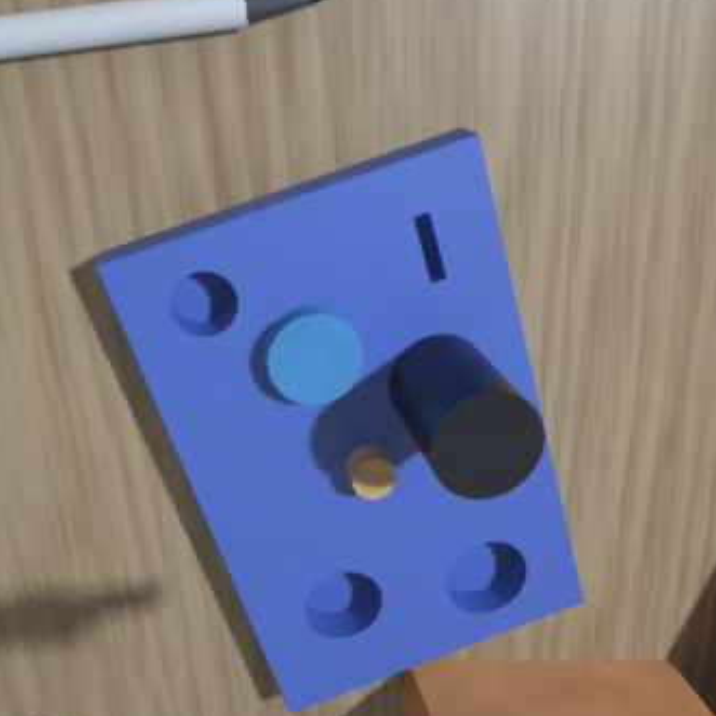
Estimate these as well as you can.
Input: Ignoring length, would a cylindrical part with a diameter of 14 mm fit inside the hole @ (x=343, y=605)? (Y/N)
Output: Y
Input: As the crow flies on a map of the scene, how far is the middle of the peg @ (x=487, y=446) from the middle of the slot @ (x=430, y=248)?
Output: 47 mm
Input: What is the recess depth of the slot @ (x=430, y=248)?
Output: 10 mm
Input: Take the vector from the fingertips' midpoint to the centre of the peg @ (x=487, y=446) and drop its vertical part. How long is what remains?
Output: 57 mm
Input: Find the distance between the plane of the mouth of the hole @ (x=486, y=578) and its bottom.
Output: 14 mm
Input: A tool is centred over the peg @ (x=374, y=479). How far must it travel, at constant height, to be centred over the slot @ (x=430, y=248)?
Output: 78 mm
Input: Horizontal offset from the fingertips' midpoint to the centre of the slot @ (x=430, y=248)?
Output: 76 mm
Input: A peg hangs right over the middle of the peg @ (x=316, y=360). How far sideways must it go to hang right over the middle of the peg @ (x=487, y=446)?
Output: 46 mm
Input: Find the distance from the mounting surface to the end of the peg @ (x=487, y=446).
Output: 49 mm
